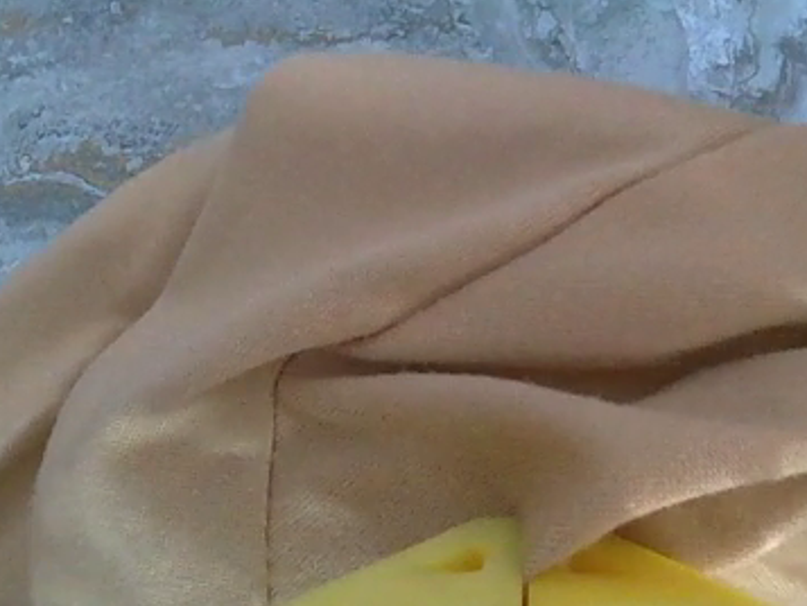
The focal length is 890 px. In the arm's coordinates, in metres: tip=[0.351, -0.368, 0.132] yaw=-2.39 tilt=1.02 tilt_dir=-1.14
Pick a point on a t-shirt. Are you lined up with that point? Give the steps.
T-shirt: at (523, 281)
Going straight down, the gripper lands at: (523, 570)
Gap right in the image ~ -0.007 m
Gap up in the image ~ 0.026 m
Image right, in the arm's axes = (cos(yaw), sin(yaw)) = (cos(-2.39), sin(-2.39)) = (-0.731, -0.683)
Image up, in the arm's axes = (-sin(yaw), cos(yaw)) = (0.683, -0.731)
Move = gap right * image right + gap up * image up = -0.007 * (-0.731, -0.683) + 0.026 * (0.683, -0.731) = (0.023, -0.014) m
Target = tip + move = (0.351, -0.368) + (0.023, -0.014) = (0.374, -0.382) m
Distance to move = sqrt(0.023**2 + (-0.014)**2) = 0.027 m
Lined up (within 0.02 m)? 0.027 >= 0.02, so no
